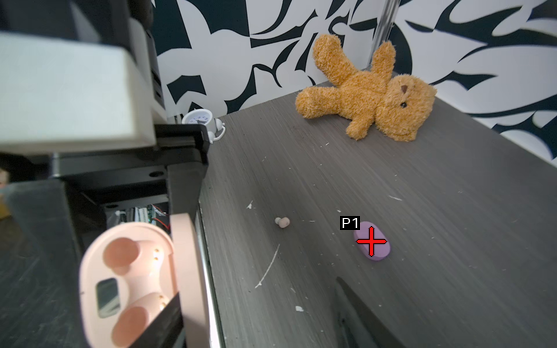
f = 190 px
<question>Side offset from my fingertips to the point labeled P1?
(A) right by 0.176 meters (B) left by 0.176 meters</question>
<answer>A</answer>
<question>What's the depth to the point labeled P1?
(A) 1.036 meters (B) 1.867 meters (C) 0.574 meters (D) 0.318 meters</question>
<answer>D</answer>
